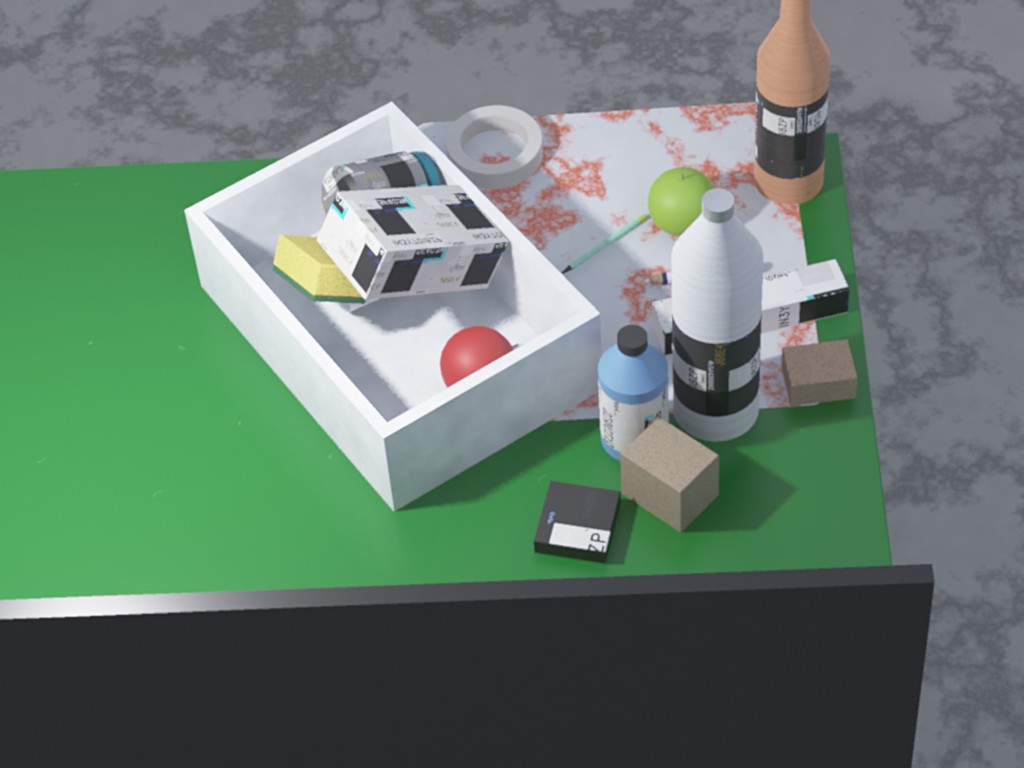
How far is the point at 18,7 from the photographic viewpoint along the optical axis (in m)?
4.133

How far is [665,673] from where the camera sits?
7.933 ft

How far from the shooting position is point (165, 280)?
2.840 metres

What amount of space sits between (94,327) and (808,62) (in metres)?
0.807

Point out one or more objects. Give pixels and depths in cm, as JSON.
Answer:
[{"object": "bottle", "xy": [631, 389], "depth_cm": 256.1}, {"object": "box", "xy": [818, 372], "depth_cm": 266.7}]

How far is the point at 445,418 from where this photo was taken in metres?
2.575

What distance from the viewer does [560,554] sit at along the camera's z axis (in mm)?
2576

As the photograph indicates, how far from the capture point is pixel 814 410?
2679 mm

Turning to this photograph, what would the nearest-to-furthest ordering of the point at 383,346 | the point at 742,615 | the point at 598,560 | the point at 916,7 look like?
1. the point at 742,615
2. the point at 598,560
3. the point at 383,346
4. the point at 916,7

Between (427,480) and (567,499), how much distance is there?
14.4 cm

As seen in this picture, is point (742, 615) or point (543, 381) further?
point (543, 381)

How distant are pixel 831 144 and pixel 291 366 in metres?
0.674

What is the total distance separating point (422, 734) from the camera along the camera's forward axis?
2496 millimetres

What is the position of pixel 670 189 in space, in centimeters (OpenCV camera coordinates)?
(16.9, -20.8, 279.3)

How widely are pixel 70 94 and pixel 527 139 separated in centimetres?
129.0

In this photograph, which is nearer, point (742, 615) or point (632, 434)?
point (742, 615)

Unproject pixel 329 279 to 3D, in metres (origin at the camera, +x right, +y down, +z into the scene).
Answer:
(-0.185, -0.106, 2.651)

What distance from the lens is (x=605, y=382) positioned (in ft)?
8.440
